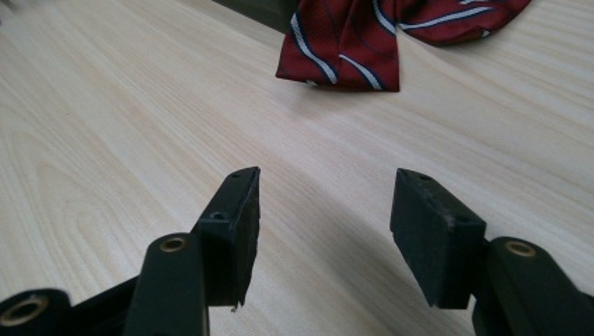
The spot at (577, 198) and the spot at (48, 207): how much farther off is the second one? 50 millimetres
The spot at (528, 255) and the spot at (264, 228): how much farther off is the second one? 81 millimetres
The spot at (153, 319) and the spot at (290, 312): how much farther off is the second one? 80 millimetres
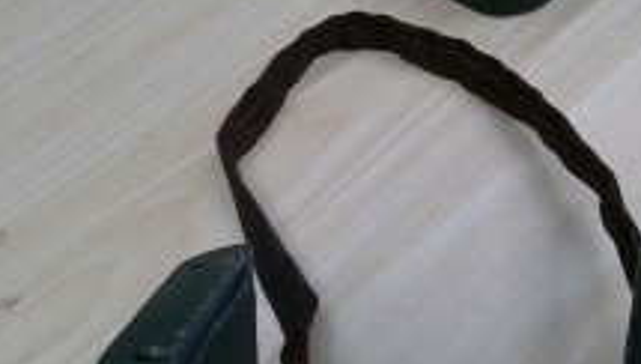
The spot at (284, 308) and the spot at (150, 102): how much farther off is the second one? 66 millimetres
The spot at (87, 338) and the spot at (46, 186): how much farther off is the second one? 40 millimetres
